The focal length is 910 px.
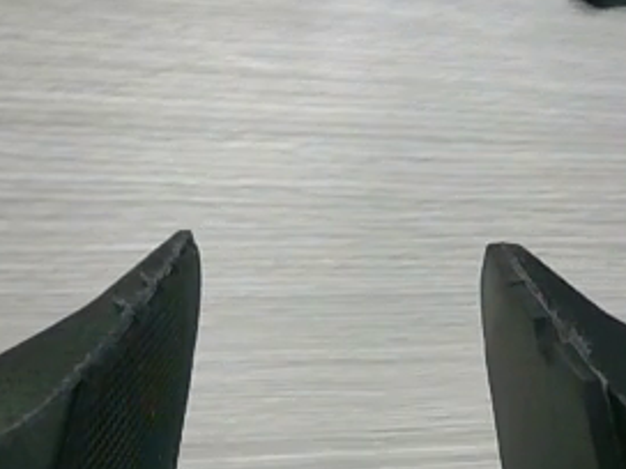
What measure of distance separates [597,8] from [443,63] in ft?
0.16

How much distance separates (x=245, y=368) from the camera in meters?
0.32

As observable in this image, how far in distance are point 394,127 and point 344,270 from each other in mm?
54

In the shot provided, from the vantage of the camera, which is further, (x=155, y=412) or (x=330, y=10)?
(x=330, y=10)

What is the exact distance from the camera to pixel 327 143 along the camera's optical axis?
0.910ft

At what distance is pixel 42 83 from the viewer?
0.826 ft

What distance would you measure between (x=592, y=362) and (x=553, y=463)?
1.3 centimetres

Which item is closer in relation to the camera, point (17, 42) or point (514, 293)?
point (514, 293)

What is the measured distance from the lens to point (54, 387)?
89 mm

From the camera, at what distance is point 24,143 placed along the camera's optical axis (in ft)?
0.86

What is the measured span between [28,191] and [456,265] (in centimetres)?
14.1

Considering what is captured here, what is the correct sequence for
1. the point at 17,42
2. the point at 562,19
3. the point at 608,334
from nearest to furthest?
the point at 608,334
the point at 17,42
the point at 562,19

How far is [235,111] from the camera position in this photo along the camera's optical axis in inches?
10.49

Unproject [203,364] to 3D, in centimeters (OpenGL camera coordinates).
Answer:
(-3.7, -4.3, -31.6)

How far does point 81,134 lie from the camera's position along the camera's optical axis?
0.26 m

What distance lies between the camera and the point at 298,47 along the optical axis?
25.8 centimetres

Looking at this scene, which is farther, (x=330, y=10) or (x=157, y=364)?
(x=330, y=10)

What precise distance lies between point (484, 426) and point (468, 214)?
0.329ft

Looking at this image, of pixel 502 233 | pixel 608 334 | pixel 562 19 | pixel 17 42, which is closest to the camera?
pixel 608 334

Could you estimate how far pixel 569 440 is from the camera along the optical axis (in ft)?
0.30

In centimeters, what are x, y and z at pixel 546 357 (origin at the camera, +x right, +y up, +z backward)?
(2.6, -1.3, -10.0)

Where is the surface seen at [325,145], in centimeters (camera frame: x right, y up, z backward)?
(0.4, 2.8, -27.8)

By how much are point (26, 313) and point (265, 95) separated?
0.340 feet
